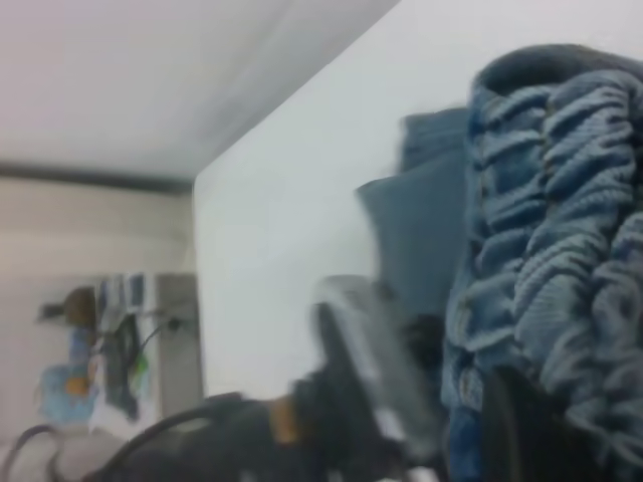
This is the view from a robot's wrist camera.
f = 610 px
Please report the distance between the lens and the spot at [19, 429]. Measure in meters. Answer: 2.647 meters from the camera.
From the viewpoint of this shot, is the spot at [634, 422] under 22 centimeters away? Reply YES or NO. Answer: YES.
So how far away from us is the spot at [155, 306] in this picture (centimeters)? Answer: I'd say 166.0 centimeters.
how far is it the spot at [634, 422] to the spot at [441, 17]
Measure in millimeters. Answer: 384 millimeters or so.
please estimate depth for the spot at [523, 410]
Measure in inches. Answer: 4.1 inches.
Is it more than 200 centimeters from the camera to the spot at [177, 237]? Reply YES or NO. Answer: NO.
